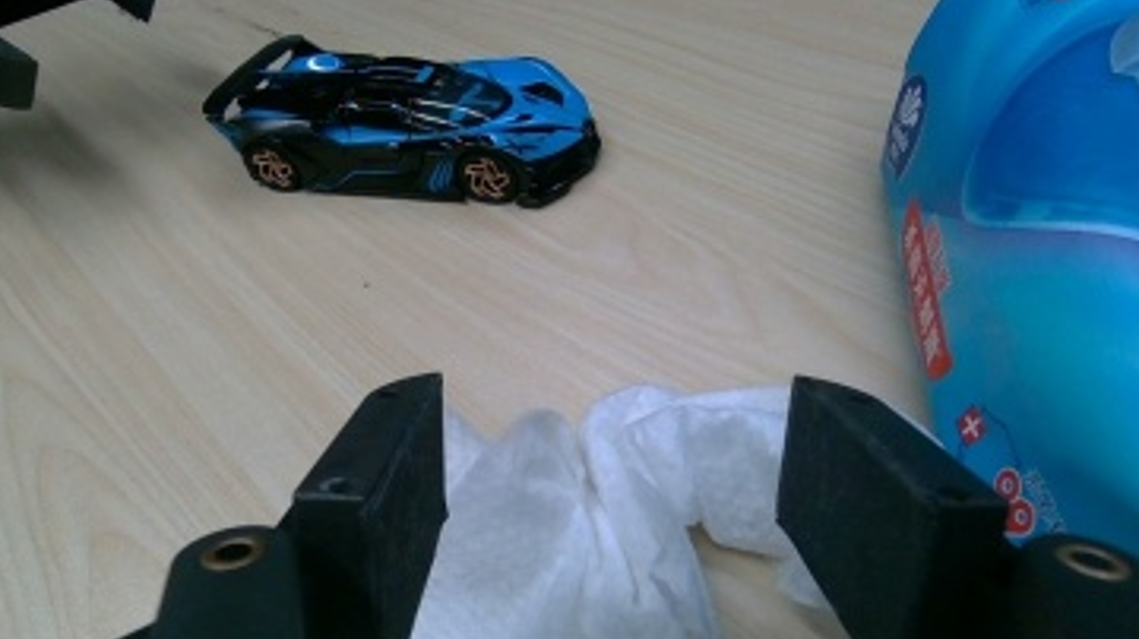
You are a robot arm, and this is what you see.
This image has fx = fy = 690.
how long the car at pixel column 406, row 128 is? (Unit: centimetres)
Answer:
15.3 cm.
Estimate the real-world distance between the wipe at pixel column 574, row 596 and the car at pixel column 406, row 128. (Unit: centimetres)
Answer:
18.3 cm.
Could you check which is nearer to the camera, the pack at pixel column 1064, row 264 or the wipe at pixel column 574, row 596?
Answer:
The pack.
